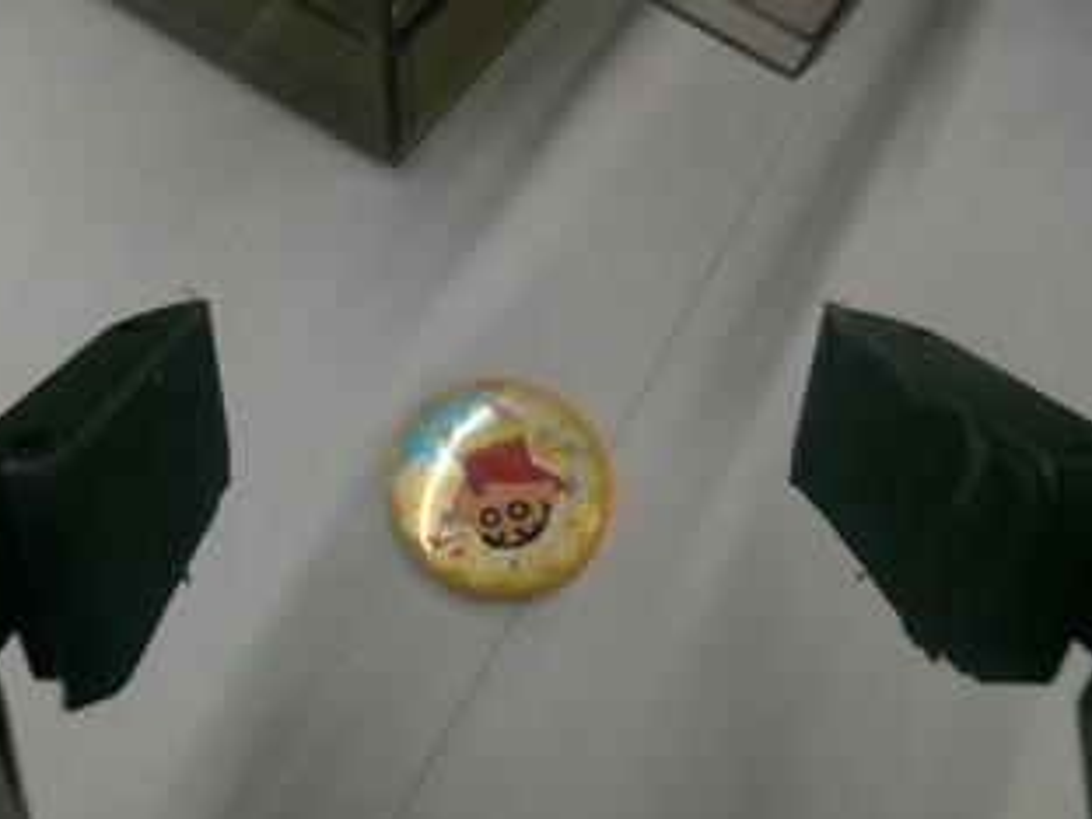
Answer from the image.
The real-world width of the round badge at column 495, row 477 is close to 4.3 centimeters.
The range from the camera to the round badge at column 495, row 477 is 14.7 centimeters.
